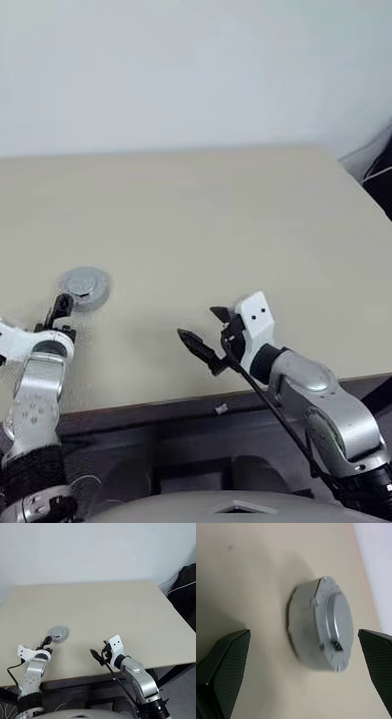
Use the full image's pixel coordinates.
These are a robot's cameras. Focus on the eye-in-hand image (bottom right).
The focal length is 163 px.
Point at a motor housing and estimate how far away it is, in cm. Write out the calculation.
Position in the image: (301, 629)
Opposite edges: (319, 669), (322, 577)
Apparent size = √((322 − 319)² + (669 − 577)²) = 92 px
Real size ≈ 7.8 cm
Distance from the camera = focal length × real size / apparent size = 163 × 7.8 / 92 = 13.8 cm
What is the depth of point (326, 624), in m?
0.13
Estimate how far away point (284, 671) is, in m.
0.13
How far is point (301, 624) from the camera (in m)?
0.13
